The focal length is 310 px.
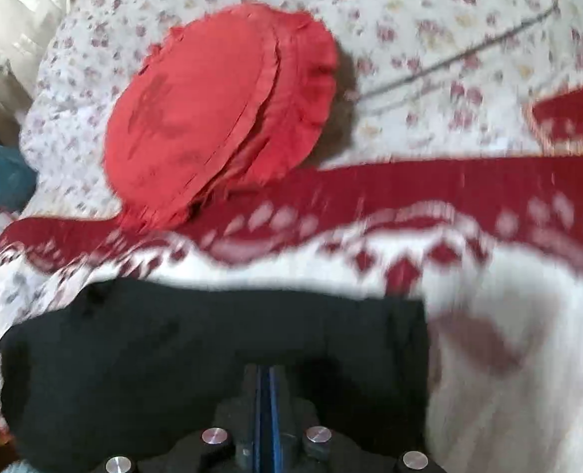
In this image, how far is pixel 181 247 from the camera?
1.015ft

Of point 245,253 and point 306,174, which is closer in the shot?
point 245,253

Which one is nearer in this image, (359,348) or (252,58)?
(359,348)

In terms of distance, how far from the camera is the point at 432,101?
0.372m

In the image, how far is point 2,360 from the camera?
0.944 feet

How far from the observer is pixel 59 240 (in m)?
0.512

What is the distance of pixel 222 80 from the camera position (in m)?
0.346

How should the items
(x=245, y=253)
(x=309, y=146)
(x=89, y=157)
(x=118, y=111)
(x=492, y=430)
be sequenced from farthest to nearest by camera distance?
1. (x=89, y=157)
2. (x=118, y=111)
3. (x=309, y=146)
4. (x=245, y=253)
5. (x=492, y=430)

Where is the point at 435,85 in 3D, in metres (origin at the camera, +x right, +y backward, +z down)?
(0.202, -0.360, -0.218)

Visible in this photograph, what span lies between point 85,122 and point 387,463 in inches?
32.88

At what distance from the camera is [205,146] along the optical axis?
35.4cm

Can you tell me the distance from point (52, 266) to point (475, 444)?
2.286 feet

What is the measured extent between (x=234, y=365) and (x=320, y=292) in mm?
74

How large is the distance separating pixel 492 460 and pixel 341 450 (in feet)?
0.377

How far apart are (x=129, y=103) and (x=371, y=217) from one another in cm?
41.8

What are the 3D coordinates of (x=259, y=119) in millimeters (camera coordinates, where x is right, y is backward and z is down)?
(-34, -345, -139)

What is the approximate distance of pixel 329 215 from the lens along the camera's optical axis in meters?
0.251

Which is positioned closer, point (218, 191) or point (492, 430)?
point (492, 430)

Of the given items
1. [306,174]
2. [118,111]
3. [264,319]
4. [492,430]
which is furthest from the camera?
[118,111]

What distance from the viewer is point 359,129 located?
0.421 metres

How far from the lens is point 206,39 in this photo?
0.359 metres

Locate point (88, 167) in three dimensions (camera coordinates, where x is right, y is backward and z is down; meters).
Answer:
(-0.468, -0.605, -0.187)

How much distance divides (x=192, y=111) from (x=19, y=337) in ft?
1.341
